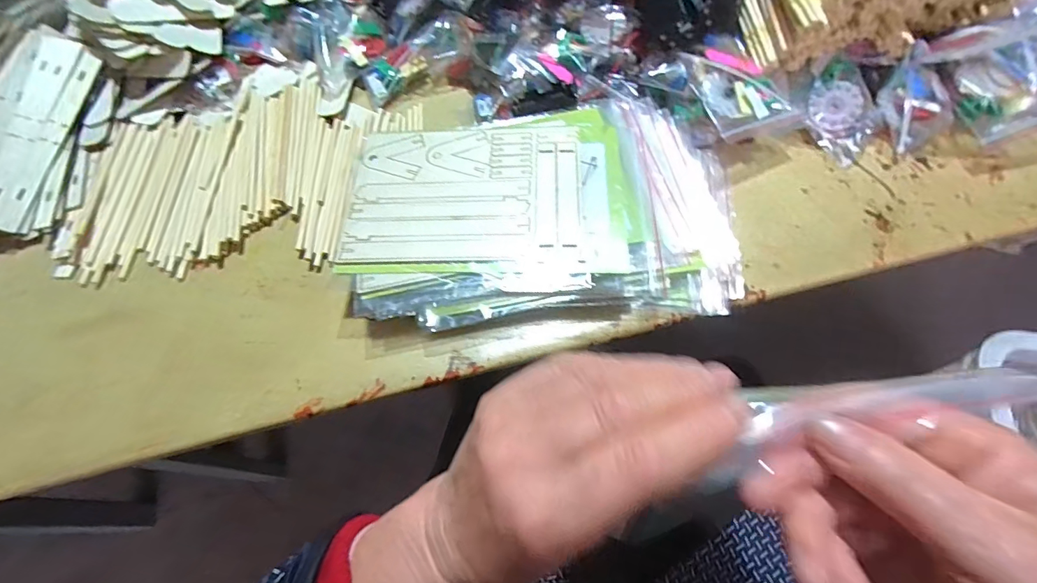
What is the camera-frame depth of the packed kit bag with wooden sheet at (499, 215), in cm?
34.9
